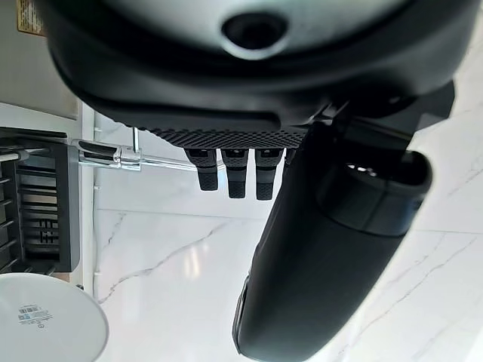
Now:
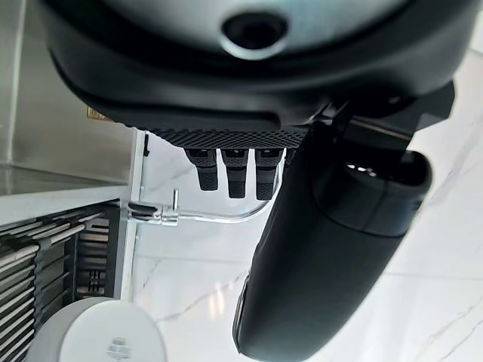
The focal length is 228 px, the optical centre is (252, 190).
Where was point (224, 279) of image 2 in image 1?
[199, 233]
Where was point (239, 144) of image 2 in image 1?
on the gripper
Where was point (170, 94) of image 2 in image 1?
on the gripper
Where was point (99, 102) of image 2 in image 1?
on the gripper
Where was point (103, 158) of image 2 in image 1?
[43, 86]
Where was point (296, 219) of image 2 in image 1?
on the gripper
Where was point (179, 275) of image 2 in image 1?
[148, 230]
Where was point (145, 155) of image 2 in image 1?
hidden
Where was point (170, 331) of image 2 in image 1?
[142, 286]
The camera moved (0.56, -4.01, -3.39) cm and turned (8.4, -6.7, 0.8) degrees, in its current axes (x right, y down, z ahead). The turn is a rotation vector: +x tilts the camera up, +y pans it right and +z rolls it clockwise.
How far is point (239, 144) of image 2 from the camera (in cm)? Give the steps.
Same point in image 1: it moves with the camera, so can't triangulate
Depth by eye ≈ 11.4 cm
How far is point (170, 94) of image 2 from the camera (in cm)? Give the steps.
Same point in image 1: it moves with the camera, so can't triangulate
Depth by eye ≈ 5.7 cm
